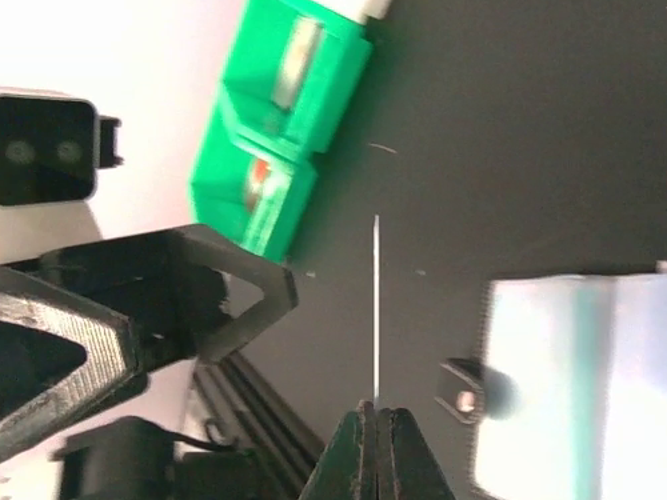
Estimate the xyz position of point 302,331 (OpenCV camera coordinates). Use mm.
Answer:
(-26, 70, 448)

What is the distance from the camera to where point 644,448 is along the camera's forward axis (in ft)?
0.552

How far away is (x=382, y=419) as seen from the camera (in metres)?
0.090

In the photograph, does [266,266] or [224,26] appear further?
[224,26]

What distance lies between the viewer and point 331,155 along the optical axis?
46.5 centimetres

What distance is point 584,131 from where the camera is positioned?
0.225 metres

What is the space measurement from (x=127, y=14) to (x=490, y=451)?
0.644 m

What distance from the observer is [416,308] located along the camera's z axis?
310 mm

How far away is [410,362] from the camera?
0.305 metres

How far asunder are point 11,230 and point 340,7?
0.943ft

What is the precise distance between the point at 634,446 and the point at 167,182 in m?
0.622

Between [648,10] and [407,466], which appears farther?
[648,10]

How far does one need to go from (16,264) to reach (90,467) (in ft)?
0.772

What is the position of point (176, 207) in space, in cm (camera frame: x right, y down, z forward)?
(-20.4, -5.5, 69.2)

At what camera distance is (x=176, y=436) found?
43.4cm

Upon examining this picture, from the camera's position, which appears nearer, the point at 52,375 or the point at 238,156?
the point at 52,375

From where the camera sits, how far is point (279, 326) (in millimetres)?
498

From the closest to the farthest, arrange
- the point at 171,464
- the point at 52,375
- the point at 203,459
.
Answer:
the point at 52,375 → the point at 171,464 → the point at 203,459

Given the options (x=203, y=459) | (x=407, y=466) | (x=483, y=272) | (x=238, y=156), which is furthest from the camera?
(x=238, y=156)

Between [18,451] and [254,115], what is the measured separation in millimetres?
370

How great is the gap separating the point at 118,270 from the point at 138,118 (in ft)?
1.626

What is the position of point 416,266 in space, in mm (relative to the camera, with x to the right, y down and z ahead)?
(51, 10, 318)

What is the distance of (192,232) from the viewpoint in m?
0.235
